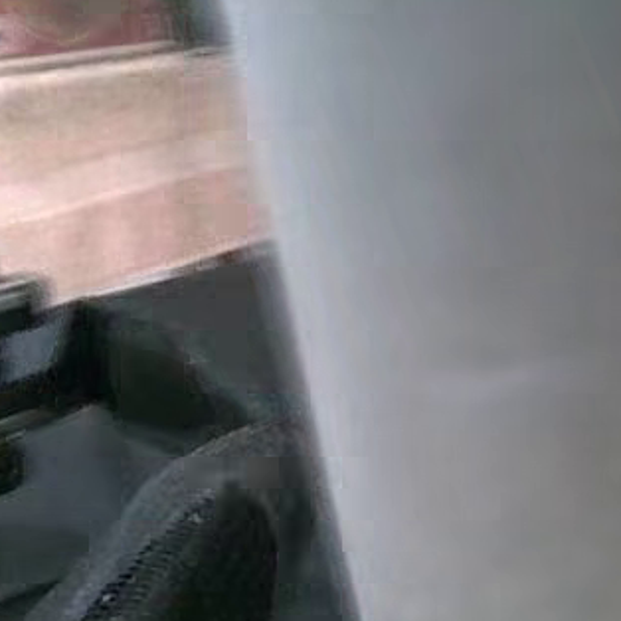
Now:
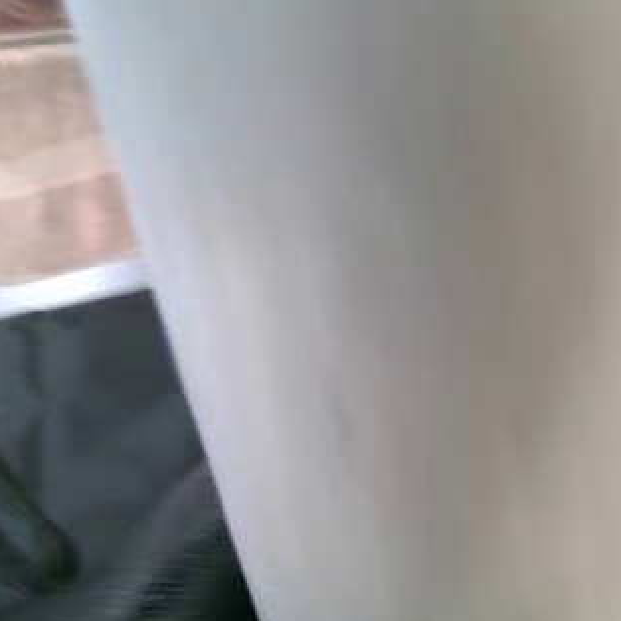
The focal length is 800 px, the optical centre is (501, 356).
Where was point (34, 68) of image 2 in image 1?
[64, 88]
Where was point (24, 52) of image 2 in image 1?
[54, 74]
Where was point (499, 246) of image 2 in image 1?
out of view
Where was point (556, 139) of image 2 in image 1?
out of view
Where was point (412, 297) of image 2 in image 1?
out of view
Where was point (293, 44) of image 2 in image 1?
out of view
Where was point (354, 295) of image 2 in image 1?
out of view
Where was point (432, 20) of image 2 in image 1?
out of view
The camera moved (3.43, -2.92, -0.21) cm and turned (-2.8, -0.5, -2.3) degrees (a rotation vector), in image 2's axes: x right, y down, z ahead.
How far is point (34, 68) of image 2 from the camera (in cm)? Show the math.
Match in image 1: (64, 88)
Lens distortion: small
With the camera's turn undone = (64, 88) rotated by (2.8, 0.5, 2.3) degrees = (77, 28)
Parallax in x = 77 − 34 = 43 px
Pixels from centre = 77 − 501 = -424 px
Depth = (focal length × move right − pixels from centre × move ahead) / parallax = (800 × 3.43 − (-424) × (-0.21)) / 43 = (2744 − 89.04) / 43 = 2654.96 / 43 = 61.7 cm
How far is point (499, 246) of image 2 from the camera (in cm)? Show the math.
Match in image 1: out of view, so can't triangulate
Depth by eye ≈ 4.8 cm
